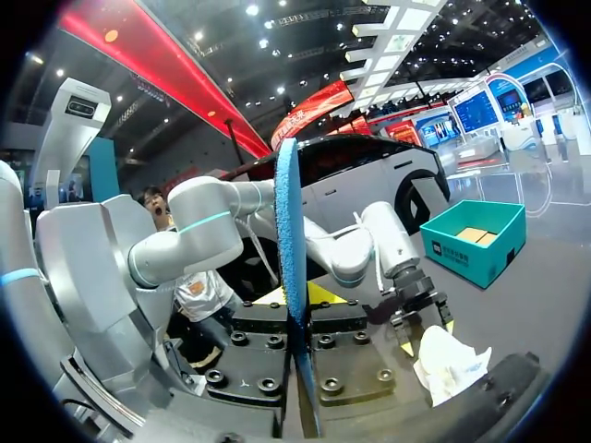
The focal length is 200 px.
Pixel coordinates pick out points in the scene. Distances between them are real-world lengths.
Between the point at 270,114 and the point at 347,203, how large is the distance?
535.7 cm

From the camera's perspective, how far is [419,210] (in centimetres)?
256.6

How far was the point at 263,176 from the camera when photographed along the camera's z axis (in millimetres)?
2767

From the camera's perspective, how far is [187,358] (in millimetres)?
1106

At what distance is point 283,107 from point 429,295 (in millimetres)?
7283

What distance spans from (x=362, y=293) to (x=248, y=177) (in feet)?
7.93

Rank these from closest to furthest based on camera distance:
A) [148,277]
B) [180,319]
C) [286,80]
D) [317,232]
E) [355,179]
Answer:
[148,277], [317,232], [180,319], [355,179], [286,80]

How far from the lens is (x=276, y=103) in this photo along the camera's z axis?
20.029 ft

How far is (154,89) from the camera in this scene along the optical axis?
3.48m

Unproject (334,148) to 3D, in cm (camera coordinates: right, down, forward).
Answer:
(50.3, -93.3, 269.7)

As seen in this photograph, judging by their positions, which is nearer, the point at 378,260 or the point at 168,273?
the point at 168,273

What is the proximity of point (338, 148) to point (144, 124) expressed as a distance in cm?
589.7

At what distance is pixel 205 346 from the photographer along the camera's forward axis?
128.8 cm

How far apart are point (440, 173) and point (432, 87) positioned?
661.2 cm

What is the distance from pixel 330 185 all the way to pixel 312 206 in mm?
376

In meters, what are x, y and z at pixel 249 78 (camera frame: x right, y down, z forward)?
(-1.506, -4.033, 4.776)

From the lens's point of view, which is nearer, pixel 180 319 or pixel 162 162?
pixel 180 319

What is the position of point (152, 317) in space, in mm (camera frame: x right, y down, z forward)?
(-379, 270, 345)

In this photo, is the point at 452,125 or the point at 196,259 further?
the point at 452,125

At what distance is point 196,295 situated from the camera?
106.1cm

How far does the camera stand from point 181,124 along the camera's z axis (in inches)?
204.15

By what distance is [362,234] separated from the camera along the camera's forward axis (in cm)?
43.0

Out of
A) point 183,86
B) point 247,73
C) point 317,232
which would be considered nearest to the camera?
point 317,232
